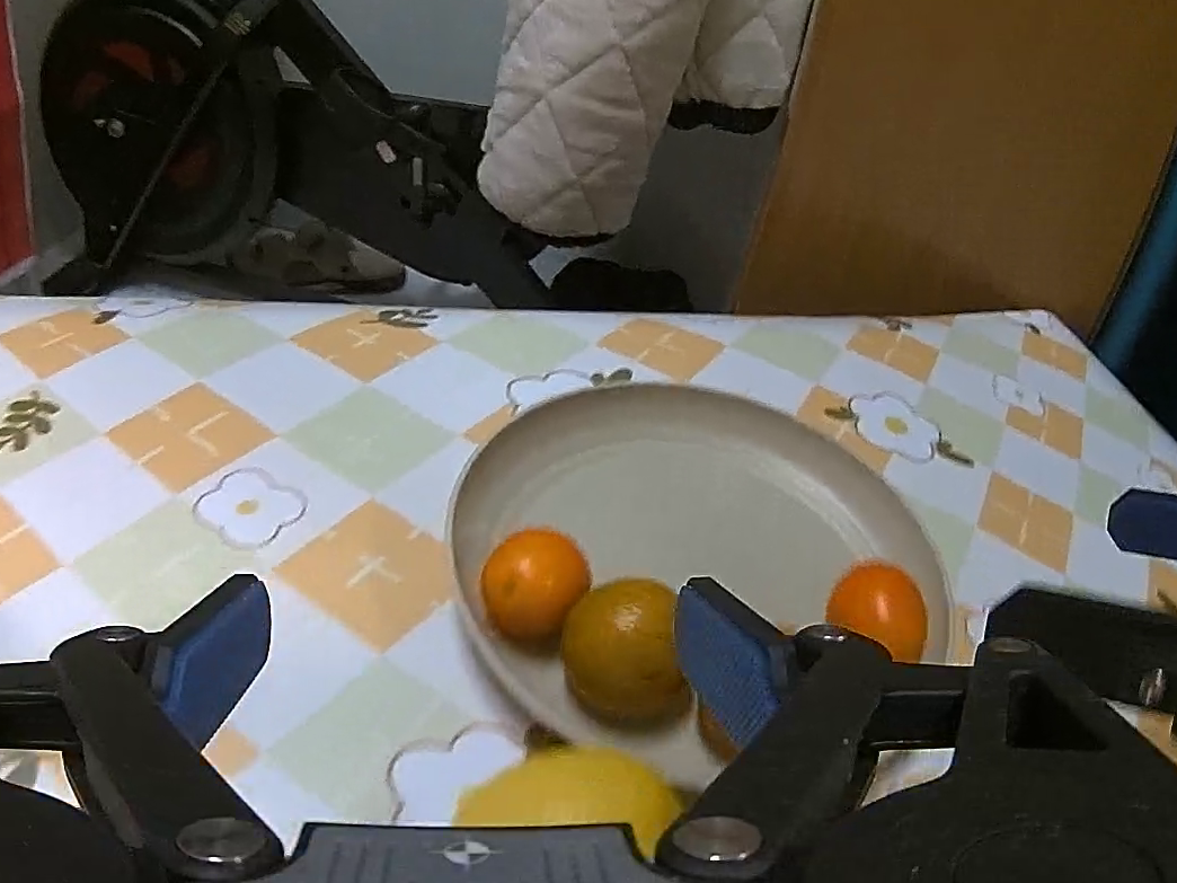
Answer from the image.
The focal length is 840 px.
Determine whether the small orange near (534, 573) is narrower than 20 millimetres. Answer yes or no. No.
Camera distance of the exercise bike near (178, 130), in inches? I'd say 43.8 inches.
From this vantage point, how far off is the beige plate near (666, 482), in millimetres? Roughly 348 millimetres.
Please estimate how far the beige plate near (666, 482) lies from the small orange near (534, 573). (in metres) Close to 0.106 metres.
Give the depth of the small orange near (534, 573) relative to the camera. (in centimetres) Somewhere near 26.5 centimetres.
